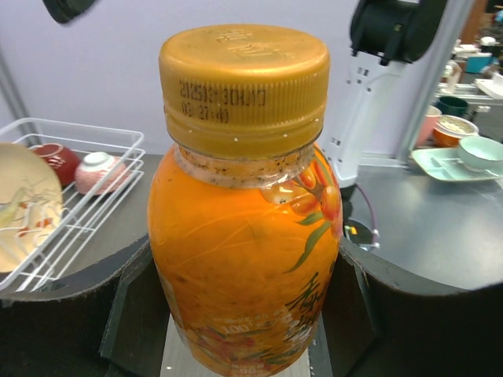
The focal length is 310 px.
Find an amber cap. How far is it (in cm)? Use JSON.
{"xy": [245, 86], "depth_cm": 5.8}
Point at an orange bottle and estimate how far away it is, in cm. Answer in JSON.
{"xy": [245, 216], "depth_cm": 7.4}
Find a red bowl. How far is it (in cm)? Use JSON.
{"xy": [60, 157], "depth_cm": 65.9}
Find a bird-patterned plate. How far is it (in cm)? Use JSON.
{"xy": [30, 188], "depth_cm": 52.6}
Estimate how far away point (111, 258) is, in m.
0.097
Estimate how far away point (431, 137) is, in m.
0.872
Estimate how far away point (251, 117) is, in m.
0.062
